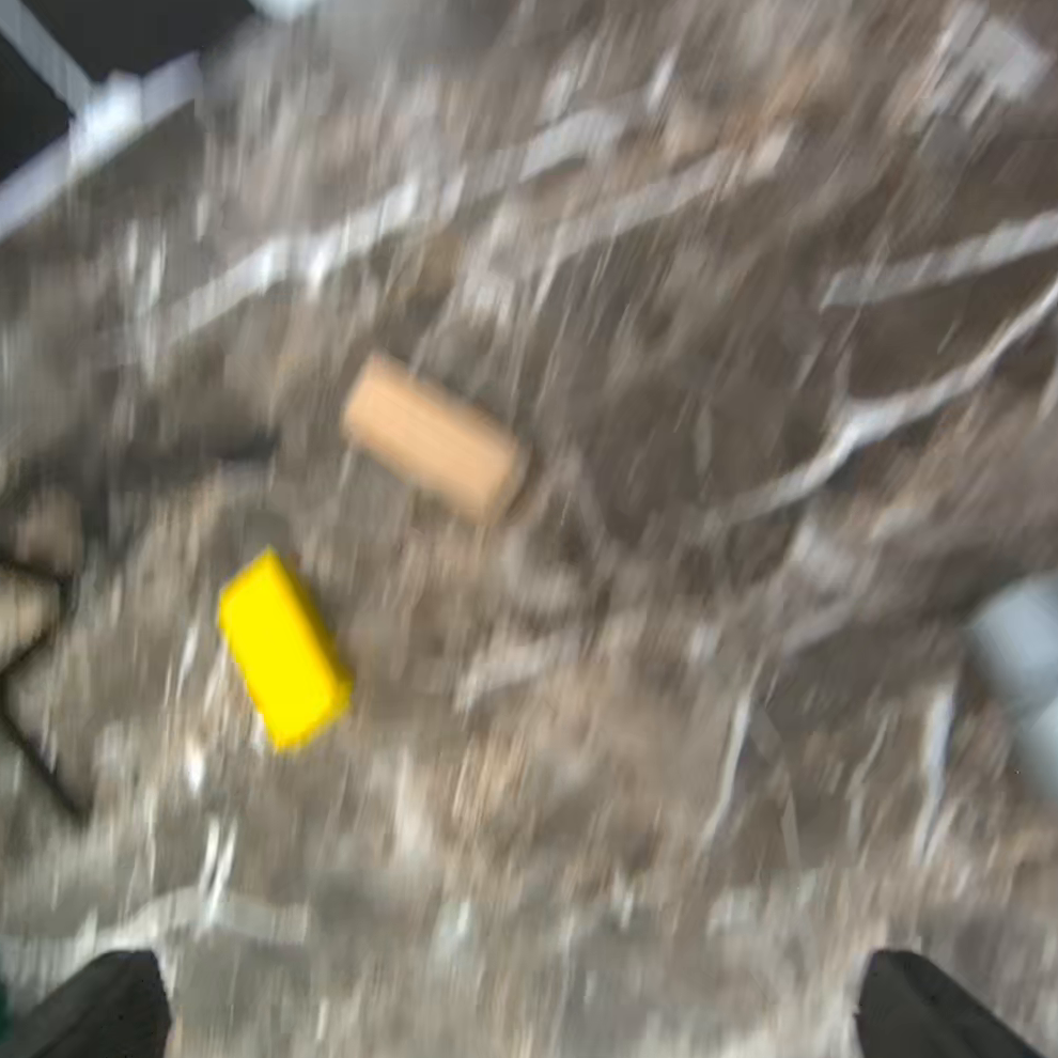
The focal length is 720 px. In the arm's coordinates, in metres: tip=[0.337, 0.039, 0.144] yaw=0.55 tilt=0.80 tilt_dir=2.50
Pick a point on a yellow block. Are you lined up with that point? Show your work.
Yellow block: pixel (299, 682)
Spot straight below the gripper: (666, 870)
Gap right in the image ≈ -0.122 m
Gap up in the image ≈ 0.055 m
Image right, in the arm's axes = (cos(yaw), sin(yaw)) = (cos(0.55), sin(0.55)) = (0.853, 0.523)
Image up, in the arm's axes = (-sin(yaw), cos(yaw)) = (-0.523, 0.853)
Move = gap right × image right + gap up × image up = -0.122 × (0.853, 0.523) + 0.055 × (-0.523, 0.853) = (-0.133, -0.017) m
Goal = tip + move = (0.337, 0.039) + (-0.133, -0.017) = (0.204, 0.022) m
Distance to move = √((-0.133)² + (-0.017)²) = 0.134 m
Lined up (within 0.02 m)? 0.134 ≥ 0.02, so no
